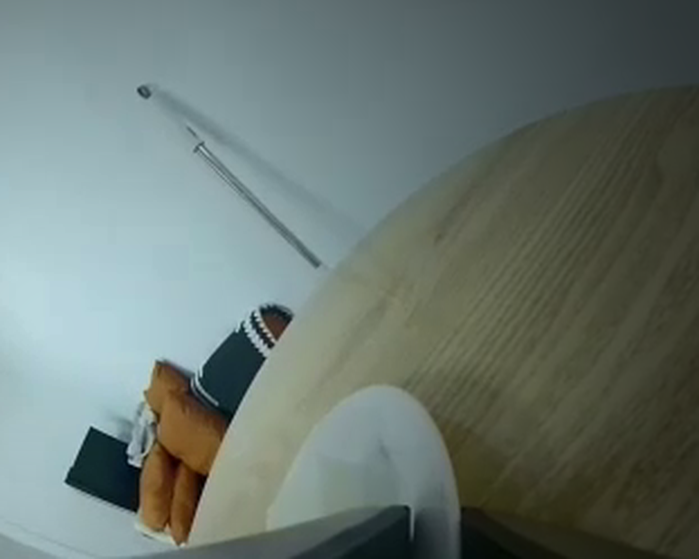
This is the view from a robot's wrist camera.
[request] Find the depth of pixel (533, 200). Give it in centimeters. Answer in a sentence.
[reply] It's 17 cm away.
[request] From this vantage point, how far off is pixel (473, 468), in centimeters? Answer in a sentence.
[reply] It's 10 cm away.
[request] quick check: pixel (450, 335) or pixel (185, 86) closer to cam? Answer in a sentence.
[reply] The closer one is pixel (450, 335).
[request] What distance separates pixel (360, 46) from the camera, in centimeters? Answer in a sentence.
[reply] I'd estimate 51 cm.
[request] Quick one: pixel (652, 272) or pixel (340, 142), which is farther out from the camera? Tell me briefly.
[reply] Farther: pixel (340, 142)
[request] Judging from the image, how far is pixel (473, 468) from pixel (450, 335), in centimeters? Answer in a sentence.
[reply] They're about 7 cm apart.
